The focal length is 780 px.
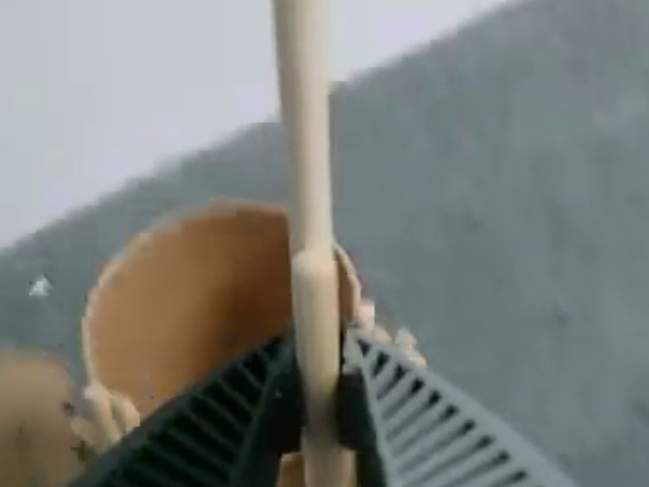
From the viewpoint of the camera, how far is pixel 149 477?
95 millimetres

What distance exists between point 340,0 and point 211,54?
0.094 m

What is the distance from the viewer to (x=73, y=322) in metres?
0.467

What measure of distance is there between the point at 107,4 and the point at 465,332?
0.862 feet

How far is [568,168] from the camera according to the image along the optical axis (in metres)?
0.505

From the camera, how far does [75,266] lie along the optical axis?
49.9cm

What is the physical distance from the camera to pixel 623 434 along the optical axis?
0.369 meters

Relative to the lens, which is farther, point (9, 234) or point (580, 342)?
point (9, 234)

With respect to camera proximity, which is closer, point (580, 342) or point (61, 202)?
point (580, 342)

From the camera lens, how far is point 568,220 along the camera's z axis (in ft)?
1.548

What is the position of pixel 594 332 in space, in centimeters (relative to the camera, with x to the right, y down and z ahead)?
(14.4, 4.7, 41.2)

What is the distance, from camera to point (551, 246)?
45.9 cm

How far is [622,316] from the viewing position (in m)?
0.417

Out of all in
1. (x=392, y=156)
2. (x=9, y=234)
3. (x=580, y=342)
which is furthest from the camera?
(x=392, y=156)

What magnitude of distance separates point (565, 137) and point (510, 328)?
0.560 feet

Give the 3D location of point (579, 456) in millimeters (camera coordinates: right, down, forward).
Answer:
(119, 100, 365)

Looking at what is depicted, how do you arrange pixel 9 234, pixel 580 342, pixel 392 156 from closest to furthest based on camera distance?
pixel 580 342
pixel 9 234
pixel 392 156

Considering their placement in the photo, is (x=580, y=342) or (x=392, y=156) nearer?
(x=580, y=342)

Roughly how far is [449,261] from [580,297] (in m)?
0.077

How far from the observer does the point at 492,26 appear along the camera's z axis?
23.13 inches

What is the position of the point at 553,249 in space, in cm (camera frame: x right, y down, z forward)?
(13.5, 0.4, 45.7)

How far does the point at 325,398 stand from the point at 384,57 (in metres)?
0.449

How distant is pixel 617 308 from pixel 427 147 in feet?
0.582
